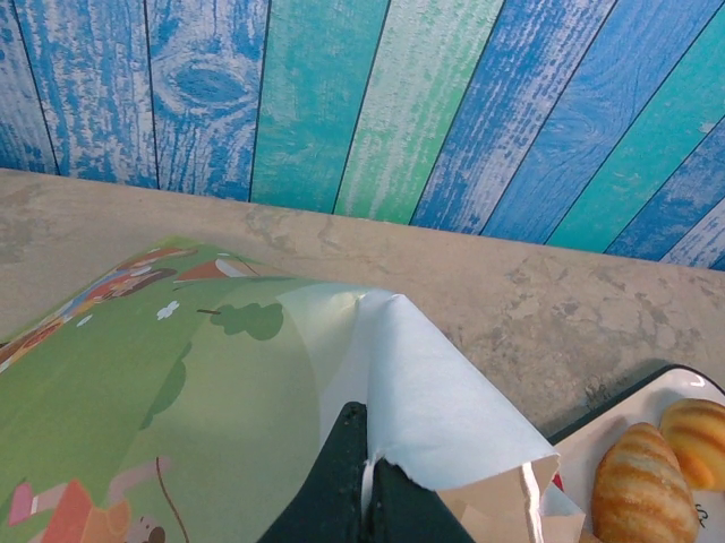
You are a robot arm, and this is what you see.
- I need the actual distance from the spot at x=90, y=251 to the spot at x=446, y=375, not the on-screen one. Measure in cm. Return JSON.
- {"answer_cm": 38.8}
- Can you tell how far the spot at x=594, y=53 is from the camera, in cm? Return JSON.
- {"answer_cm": 40.7}
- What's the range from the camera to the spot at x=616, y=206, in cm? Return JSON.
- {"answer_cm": 54.6}
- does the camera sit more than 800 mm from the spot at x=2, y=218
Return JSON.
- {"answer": false}
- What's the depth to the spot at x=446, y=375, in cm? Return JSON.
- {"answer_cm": 9.2}
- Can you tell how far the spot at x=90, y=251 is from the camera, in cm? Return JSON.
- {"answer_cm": 38.1}
